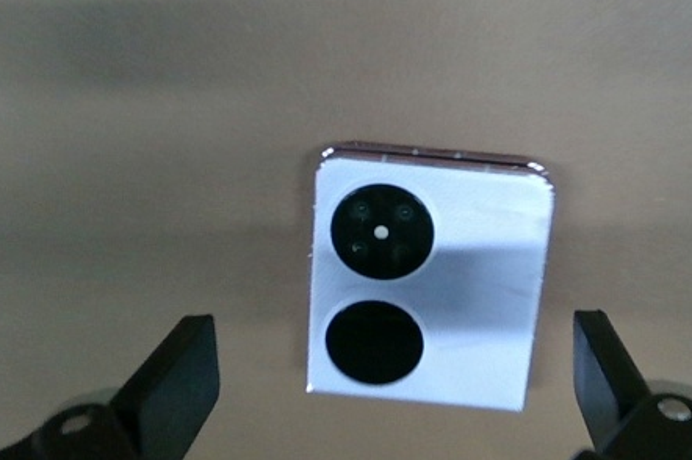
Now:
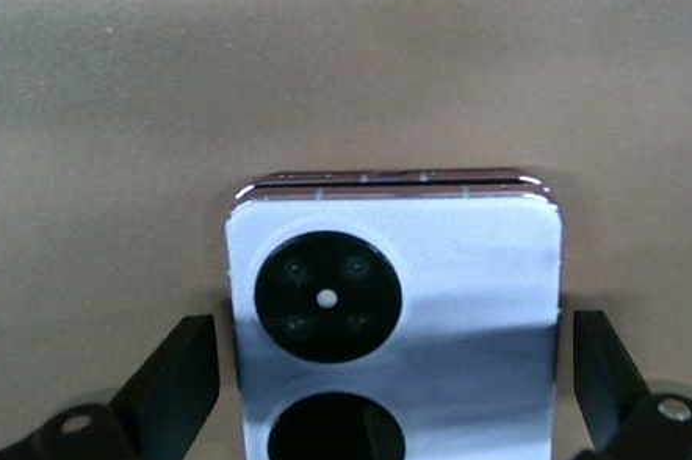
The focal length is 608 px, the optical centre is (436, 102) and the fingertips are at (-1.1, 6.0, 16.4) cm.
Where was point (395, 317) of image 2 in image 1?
[427, 251]
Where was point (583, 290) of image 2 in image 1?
[564, 251]
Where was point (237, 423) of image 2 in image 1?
[304, 315]
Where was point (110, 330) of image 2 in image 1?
[217, 243]
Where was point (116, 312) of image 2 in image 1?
[225, 229]
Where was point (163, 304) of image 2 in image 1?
[259, 227]
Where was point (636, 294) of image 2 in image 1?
[606, 261]
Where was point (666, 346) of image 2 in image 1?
[622, 303]
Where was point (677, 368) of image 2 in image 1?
[630, 320]
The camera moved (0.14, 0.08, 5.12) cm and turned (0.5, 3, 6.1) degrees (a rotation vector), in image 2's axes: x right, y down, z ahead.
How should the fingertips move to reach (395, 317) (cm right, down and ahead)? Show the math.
In image 1: (427, 251)
Lens distortion: small
With the camera's turn undone = (427, 251) rotated by (-0.5, -3, -6.1) degrees = (411, 259)
Shift in y = 259 - 317 = -58 px
Pixels from centre = 259 - 102 = 157 px
Depth = (focal length * move down - pixels from centre * move ahead) / shift = (608 * 0.08 - 157 * 5.12) / (-58) = (48.64 - 803.84) / (-58) = -755.2 / (-58) = 13.0 cm
Right of the camera = (x - centre x) * depth / focal length = (395 - 436) * 13.0 / 608 = -0.9 cm
Down from the camera = (y - centre y) * depth / focal length = (317 - 102) * 13.0 / 608 = 4.6 cm
Offset = (right, down, depth) - fingertips = (-0.9, 4.6, 13.0) - (-1.1, 6.0, 16.4) = (0.2, -1.4, -3.4) cm
Would the fingertips close on that exact spot? maybe
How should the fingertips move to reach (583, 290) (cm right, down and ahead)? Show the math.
In image 1: (564, 251)
Lens distortion: small
With the camera's turn undone = (564, 251) rotated by (-0.5, -3, -6.1) degrees = (547, 242)
Shift in y = 242 - 290 = -48 px
Pixels from centre = 242 - 102 = 140 px
Depth = (focal length * move down - pixels from centre * move ahead) / shift = (608 * 0.08 - 140 * 5.12) / (-48) = (48.64 - 716.8) / (-48) = -668.16 / (-48) = 13.9 cm
Right of the camera = (x - centre x) * depth / focal length = (583 - 436) * 13.9 / 608 = 3.4 cm
Down from the camera = (y - centre y) * depth / focal length = (290 - 102) * 13.9 / 608 = 4.3 cm
Offset = (right, down, depth) - fingertips = (3.4, 4.3, 13.9) - (-1.1, 6.0, 16.4) = (4.5, -1.7, -2.5) cm
Would the fingertips close on that exact spot? no
